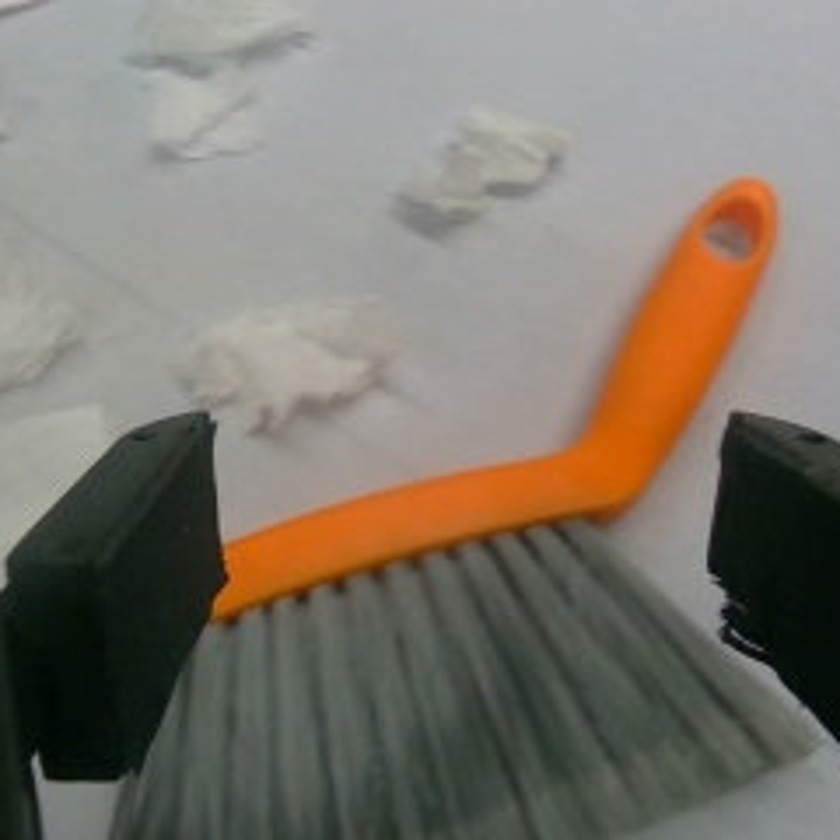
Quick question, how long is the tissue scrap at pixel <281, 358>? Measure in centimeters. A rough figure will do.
close to 6 centimetres
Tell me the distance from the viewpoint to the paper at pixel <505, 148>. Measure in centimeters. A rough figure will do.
23 centimetres from the camera.
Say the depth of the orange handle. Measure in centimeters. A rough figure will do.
The camera is 16 centimetres from the orange handle.
